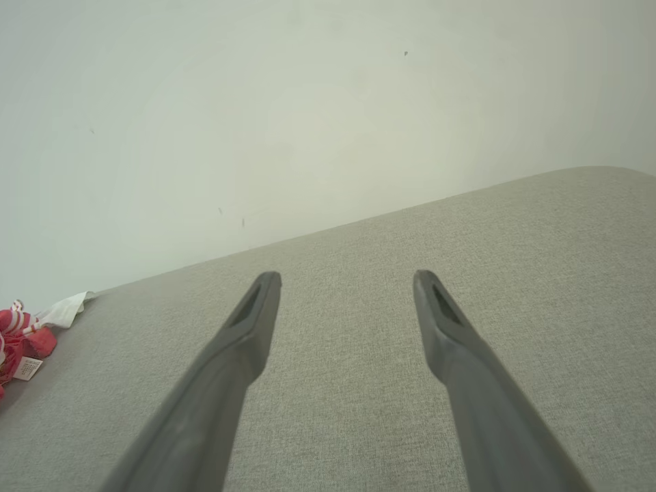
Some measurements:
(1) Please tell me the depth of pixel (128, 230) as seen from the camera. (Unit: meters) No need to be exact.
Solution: 0.69 m
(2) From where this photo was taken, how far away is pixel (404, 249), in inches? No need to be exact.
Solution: 14 in
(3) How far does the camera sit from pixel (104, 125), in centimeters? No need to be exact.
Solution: 61 cm
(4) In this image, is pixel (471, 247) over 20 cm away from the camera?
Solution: yes
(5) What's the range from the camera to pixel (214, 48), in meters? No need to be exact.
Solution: 0.55 m
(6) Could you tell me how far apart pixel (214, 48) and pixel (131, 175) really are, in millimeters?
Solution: 268 mm
